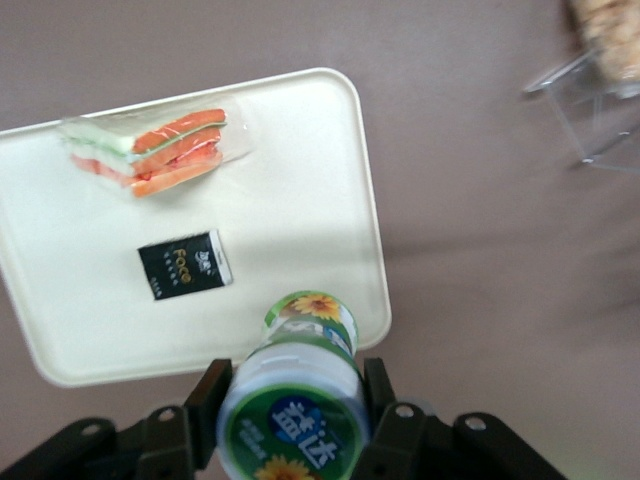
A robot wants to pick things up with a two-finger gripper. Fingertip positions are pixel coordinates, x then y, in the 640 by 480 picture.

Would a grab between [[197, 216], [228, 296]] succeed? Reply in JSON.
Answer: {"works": true}

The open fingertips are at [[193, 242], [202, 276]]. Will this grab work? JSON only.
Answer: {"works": false, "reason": "too_narrow"}

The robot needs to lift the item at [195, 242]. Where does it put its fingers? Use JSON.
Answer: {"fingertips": [[179, 224], [200, 296]]}

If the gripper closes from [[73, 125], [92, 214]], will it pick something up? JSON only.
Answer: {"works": false, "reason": "off_balance"}

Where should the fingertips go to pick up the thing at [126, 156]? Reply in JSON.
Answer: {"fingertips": [[120, 112], [144, 208]]}

